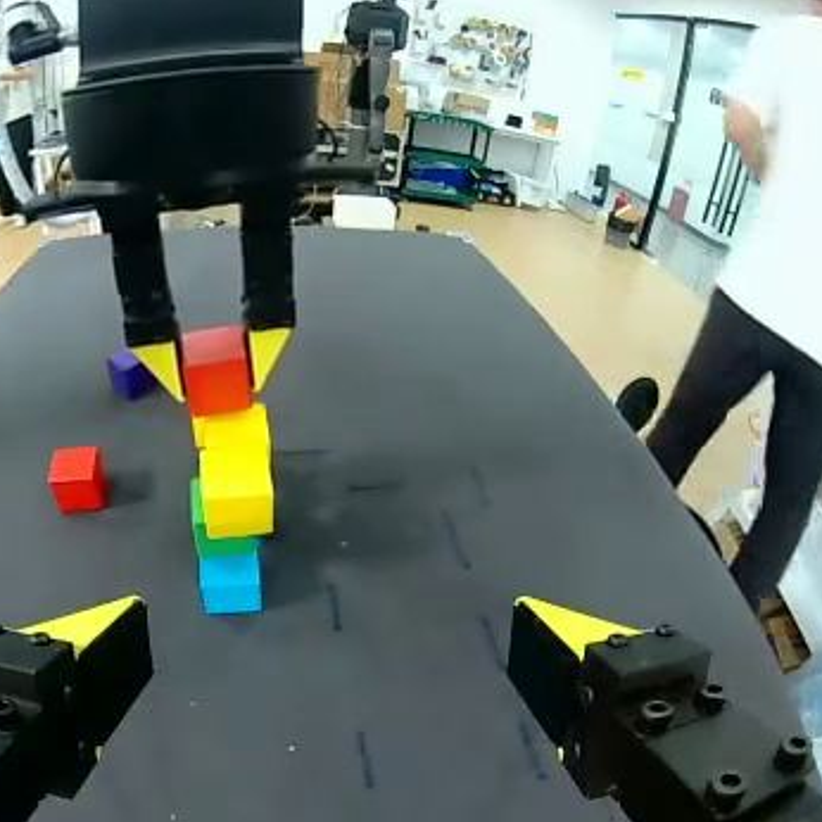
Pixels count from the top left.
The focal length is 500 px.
Which border of the image, left or right, is farther from the green cube at pixel (207, 547)?
[A] left
[B] right
Answer: B
In pixel coordinates, is x of the red cube at pixel (77, 476) minus x of the yellow cube at pixel (234, 476) positive or negative?
[A] negative
[B] positive
Answer: A
If the image were mirrored left-to-right, which side would the yellow cube at pixel (234, 476) be on relative to the red cube at pixel (77, 476), left or right?
[A] right
[B] left
Answer: B
Which vertical rule-of-thirds line is the green cube at pixel (207, 547) nearer to: right or left?
[A] right
[B] left
Answer: B
